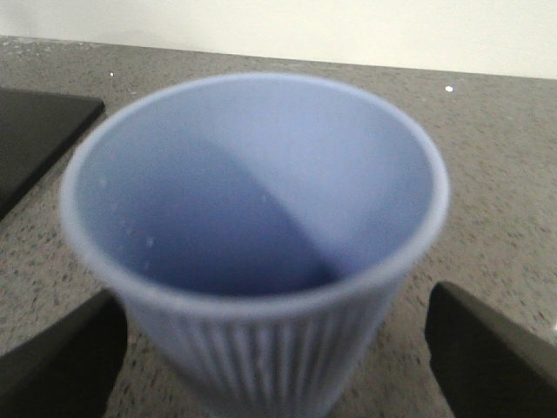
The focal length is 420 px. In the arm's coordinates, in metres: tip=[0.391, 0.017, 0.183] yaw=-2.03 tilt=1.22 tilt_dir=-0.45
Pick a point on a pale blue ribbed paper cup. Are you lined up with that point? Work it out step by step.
Pale blue ribbed paper cup: pixel (257, 219)
Where the gripper would land if it went straight down: (289, 411)
Error right in the image ≈ -0.008 m
Error up in the image ≈ 0.039 m
Image right, in the arm's axes = (cos(yaw), sin(yaw)) = (cos(-2.03), sin(-2.03)) = (-0.443, -0.896)
Image up, in the arm's axes = (-sin(yaw), cos(yaw)) = (0.896, -0.443)
Move = error right * image right + error up * image up = -0.008 * (-0.443, -0.896) + 0.039 * (0.896, -0.443) = (0.038, -0.010) m
Target = tip + move = (0.391, 0.017) + (0.038, -0.010) = (0.429, 0.007) m
Length of the move = sqrt(0.038^2 + (-0.010)^2) = 0.039 m
Lined up (within 0.02 m)? 0.039 >= 0.02, so no
